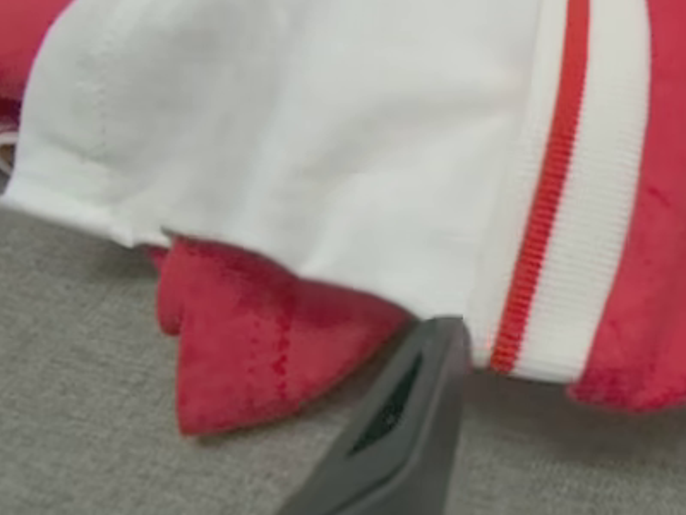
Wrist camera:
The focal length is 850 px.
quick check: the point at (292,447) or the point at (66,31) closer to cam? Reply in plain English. Looks like the point at (292,447).
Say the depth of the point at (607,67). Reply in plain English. Approximately 114 millimetres.
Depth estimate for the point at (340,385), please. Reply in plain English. Roughly 155 millimetres.
